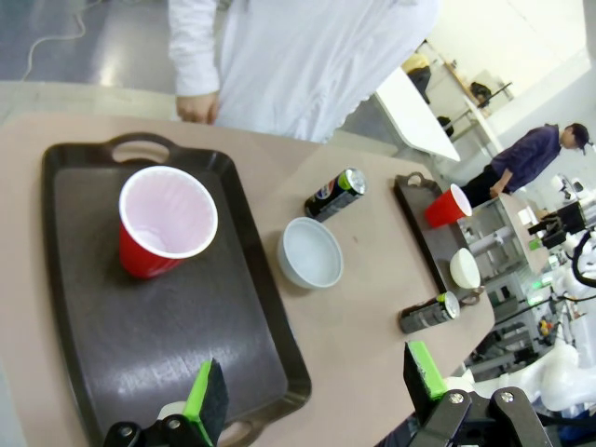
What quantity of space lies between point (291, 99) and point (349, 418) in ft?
1.897

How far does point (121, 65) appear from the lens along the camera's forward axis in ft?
5.250

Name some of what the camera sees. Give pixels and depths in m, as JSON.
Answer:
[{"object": "table", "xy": [363, 318], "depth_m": 0.573}, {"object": "loose bowl", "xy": [312, 252], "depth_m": 0.548}]

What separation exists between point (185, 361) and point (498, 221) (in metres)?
3.118

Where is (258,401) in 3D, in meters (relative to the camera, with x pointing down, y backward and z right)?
(0.217, -0.384, -0.049)

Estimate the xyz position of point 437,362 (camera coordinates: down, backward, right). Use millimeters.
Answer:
(293, -656, 304)

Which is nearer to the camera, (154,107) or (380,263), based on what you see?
(380,263)

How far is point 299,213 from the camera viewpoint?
59.4cm

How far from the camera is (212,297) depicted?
41.3 cm

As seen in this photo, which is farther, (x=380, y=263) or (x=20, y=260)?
(x=380, y=263)

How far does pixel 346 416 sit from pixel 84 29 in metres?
2.293

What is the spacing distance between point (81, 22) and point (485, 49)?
4292mm

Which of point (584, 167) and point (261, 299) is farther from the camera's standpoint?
point (584, 167)

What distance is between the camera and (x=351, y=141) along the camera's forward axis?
266.5 cm

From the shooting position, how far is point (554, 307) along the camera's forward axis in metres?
1.665

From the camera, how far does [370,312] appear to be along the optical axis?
59.1 centimetres

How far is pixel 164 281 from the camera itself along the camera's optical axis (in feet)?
1.252

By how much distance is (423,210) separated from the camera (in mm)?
922
